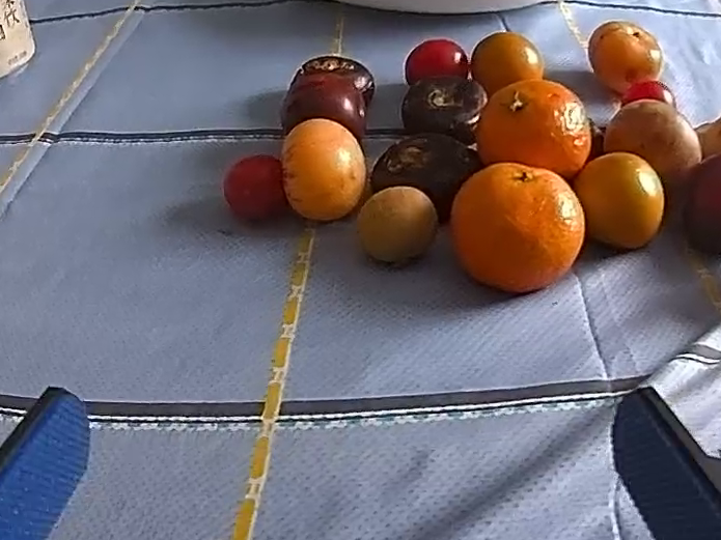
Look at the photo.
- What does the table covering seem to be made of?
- Fabric or textured vinyl
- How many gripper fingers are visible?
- Two gripper fingers are visible.
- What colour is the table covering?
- The table covering is greyish blue with yellow, dark and white lines.
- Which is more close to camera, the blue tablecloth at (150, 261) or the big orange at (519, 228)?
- The big orange is nearer the lens.
